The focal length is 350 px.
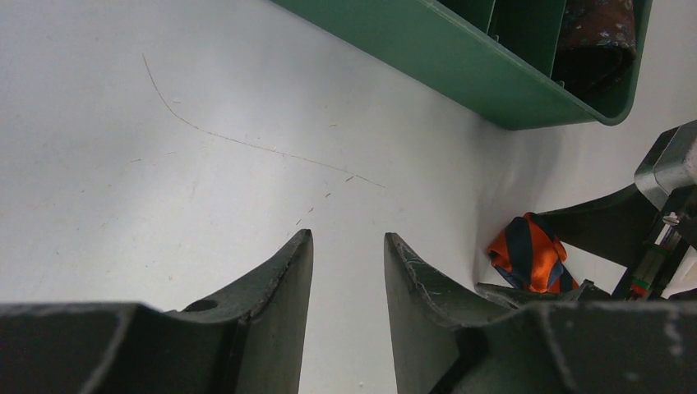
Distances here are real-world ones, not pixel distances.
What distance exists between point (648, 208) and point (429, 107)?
0.16 metres

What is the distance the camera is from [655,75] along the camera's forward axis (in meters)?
0.41

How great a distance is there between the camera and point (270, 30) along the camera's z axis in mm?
221

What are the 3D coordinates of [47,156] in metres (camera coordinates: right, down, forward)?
(-0.150, -0.021, 0.173)

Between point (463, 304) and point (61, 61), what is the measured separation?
0.715ft

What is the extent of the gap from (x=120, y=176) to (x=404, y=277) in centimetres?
16.8

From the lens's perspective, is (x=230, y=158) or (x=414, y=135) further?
(x=414, y=135)

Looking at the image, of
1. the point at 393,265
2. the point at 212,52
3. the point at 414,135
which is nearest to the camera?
the point at 393,265

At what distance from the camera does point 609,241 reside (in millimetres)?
262

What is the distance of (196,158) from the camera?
203mm

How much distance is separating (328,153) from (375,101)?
5.3 centimetres

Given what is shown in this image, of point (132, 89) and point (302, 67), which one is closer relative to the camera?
point (132, 89)

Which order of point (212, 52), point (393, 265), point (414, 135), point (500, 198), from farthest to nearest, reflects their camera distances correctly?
1. point (500, 198)
2. point (414, 135)
3. point (212, 52)
4. point (393, 265)

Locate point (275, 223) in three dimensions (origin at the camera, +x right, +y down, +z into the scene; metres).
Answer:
(-0.047, 0.016, 0.222)

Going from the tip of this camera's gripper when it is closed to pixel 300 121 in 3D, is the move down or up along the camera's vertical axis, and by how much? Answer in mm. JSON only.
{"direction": "up", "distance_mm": 67}

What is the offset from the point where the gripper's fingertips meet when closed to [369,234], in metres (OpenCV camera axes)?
(0.015, 0.008, 0.101)

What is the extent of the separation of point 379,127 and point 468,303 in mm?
193

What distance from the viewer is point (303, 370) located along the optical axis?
0.23 meters

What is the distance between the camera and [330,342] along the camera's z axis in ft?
0.78

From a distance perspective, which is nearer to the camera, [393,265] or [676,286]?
[393,265]

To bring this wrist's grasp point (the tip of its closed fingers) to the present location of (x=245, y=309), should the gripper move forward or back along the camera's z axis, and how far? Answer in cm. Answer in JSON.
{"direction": "back", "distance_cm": 7.7}

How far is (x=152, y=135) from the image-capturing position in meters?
0.19

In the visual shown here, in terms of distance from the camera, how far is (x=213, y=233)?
20.6 cm

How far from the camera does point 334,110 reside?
0.24m

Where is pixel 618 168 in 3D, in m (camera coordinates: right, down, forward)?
(0.292, -0.032, 0.382)

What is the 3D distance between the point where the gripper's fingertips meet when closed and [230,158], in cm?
10.1

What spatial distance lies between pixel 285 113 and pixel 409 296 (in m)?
0.17
